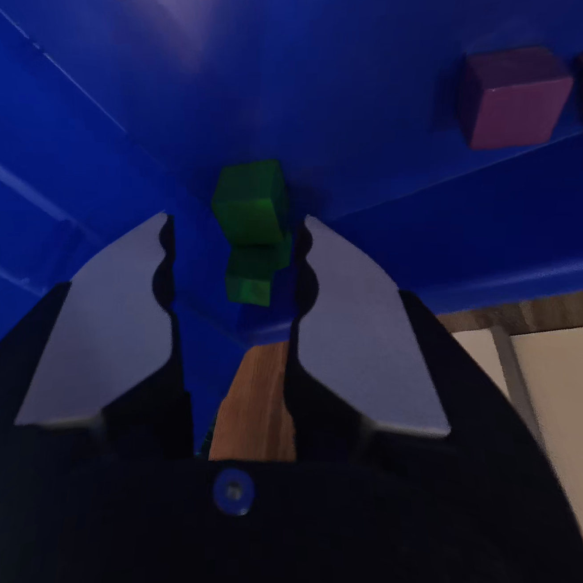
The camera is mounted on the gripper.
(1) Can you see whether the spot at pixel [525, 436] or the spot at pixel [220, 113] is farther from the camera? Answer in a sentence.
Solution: Measured from the camera, the farther of the spot at pixel [525, 436] and the spot at pixel [220, 113] is the spot at pixel [220, 113].
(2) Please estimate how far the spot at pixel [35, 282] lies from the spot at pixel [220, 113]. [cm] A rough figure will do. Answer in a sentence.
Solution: The estimated distance from the spot at pixel [220, 113] to the spot at pixel [35, 282] is 9 cm.
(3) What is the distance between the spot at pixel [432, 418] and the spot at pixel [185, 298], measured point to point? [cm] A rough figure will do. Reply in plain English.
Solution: Straight-line distance, the spot at pixel [432, 418] to the spot at pixel [185, 298]: 11 cm.
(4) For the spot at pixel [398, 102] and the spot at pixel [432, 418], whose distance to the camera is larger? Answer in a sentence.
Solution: As for the spot at pixel [398, 102] and the spot at pixel [432, 418], the farther away is the spot at pixel [398, 102].
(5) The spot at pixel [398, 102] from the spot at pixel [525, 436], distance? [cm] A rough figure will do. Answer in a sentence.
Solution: The vector from the spot at pixel [398, 102] to the spot at pixel [525, 436] has a length of 10 cm.
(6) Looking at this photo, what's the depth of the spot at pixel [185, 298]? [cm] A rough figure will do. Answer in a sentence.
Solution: The photo places the spot at pixel [185, 298] at a depth of 15 cm.
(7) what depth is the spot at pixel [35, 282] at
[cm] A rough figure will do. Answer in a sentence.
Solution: Seen from the camera, the spot at pixel [35, 282] lies at a depth of 10 cm.
